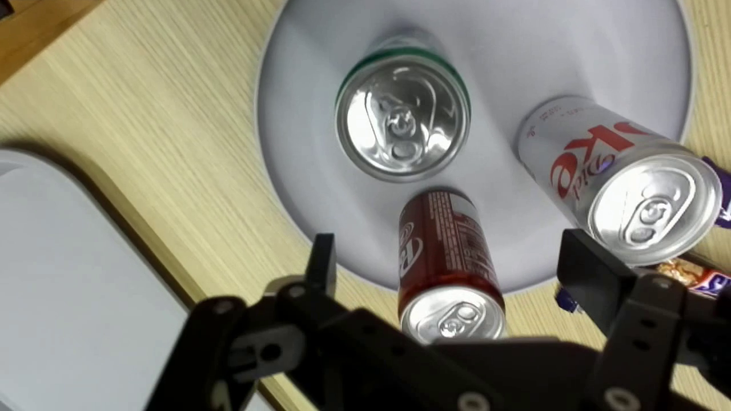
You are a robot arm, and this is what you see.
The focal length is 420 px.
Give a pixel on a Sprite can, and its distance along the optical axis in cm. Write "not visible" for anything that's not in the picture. (402, 116), 17.4 cm
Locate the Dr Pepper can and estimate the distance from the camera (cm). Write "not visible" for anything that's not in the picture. (446, 245), 23.2 cm
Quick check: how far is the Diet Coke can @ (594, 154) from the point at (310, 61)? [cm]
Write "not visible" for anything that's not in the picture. My estimate is 16.8 cm.
